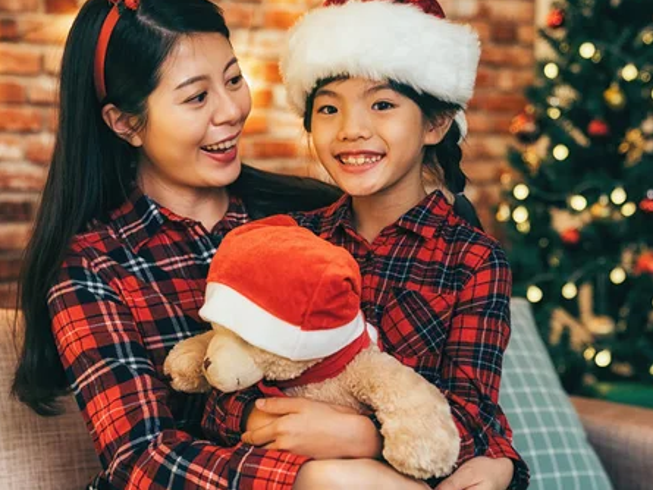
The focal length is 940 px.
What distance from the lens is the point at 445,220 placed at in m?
1.44

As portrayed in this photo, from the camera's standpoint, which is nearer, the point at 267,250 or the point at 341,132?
the point at 267,250

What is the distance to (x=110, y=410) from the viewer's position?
51.0 inches

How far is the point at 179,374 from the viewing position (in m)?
1.23

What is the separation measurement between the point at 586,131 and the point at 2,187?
77.4 inches

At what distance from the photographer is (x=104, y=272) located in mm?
1426

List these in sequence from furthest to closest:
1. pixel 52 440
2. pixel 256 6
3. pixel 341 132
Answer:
pixel 256 6, pixel 52 440, pixel 341 132

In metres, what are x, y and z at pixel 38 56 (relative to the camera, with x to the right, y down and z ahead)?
(-0.88, -0.58, 2.84)

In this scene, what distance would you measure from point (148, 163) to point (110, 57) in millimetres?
210

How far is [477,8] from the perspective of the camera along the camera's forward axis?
381 centimetres

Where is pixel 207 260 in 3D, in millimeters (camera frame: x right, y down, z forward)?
(-197, 26, 1545)

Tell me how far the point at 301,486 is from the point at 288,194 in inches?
27.3

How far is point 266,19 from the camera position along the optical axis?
3.30m

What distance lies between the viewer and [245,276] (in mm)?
1077

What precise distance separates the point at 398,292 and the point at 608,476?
1.01 meters

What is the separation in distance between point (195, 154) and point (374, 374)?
1.85ft

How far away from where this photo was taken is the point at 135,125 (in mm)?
1543

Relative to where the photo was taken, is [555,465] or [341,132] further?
[555,465]

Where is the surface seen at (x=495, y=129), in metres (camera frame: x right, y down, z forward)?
(0.69, -0.47, 3.88)

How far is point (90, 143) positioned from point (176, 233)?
0.21 m

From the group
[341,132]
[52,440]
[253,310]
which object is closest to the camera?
[253,310]

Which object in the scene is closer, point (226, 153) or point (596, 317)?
point (226, 153)

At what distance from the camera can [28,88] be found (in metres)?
2.83
